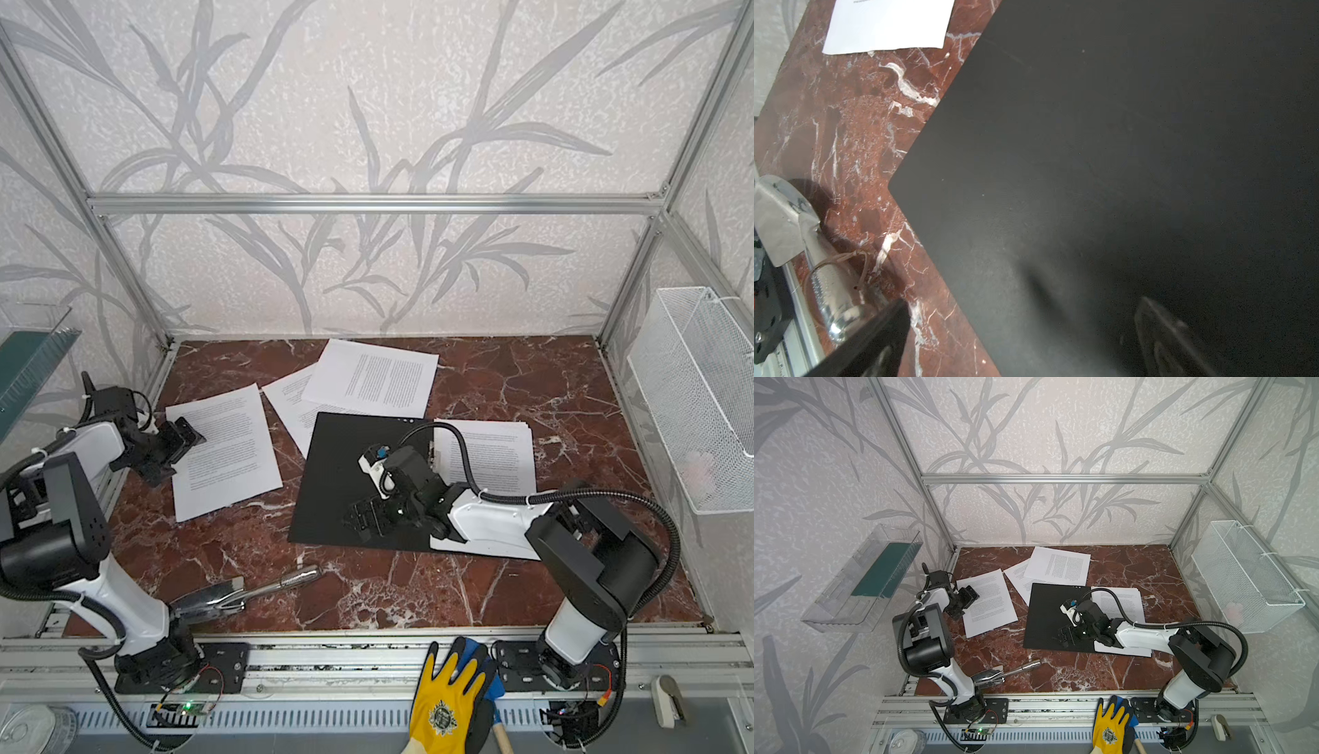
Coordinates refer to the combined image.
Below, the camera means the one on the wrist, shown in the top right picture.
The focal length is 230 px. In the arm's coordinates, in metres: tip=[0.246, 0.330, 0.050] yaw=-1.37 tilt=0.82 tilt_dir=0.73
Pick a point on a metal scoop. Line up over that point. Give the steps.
Metal scoop: at (806, 248)
Spot straight below the gripper: (1049, 289)
Error right in the picture ≈ -0.227 m
Error up in the picture ≈ 0.016 m
Picture right, in the arm's axes = (cos(yaw), sin(yaw)) = (cos(-1.37), sin(-1.37)) = (0.199, -0.980)
Picture up, in the arm's axes = (-sin(yaw), cos(yaw)) = (0.980, 0.199)
Move = error right × picture right + error up × picture up = -0.227 × (0.199, -0.980) + 0.016 × (0.980, 0.199) = (-0.029, 0.226) m
Goal = tip + move = (0.246, 0.330) + (-0.029, 0.226) = (0.217, 0.556) m
Distance to move = √((-0.029)² + 0.226²) = 0.228 m
Already lined up (within 0.02 m)? 0.228 ≥ 0.02, so no
